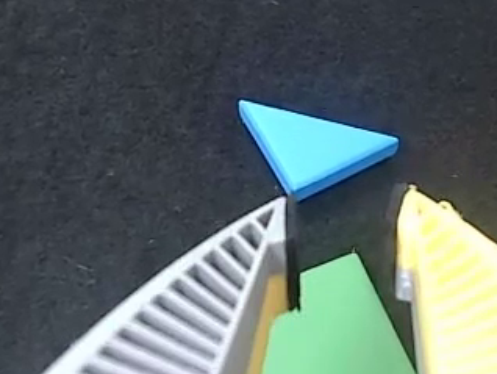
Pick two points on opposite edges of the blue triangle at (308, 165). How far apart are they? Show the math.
Physical size ~ 2.1 cm
Edges: (300, 200), (319, 119)
Apparent size = sqrt((319 - 300)**2 + (200 - 119)**2) = 83 px
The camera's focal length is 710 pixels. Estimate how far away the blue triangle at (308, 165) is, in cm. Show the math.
Depth = focal length * physical size / apparent size = 710 * 2.1 / 83 = 18.0 cm
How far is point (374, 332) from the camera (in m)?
0.146
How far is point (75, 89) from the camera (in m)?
0.186
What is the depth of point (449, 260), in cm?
11.6
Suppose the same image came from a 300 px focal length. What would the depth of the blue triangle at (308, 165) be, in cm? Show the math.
Depth = focal length * physical size / apparent size = 300 * 2.1 / 83 = 7.6 cm
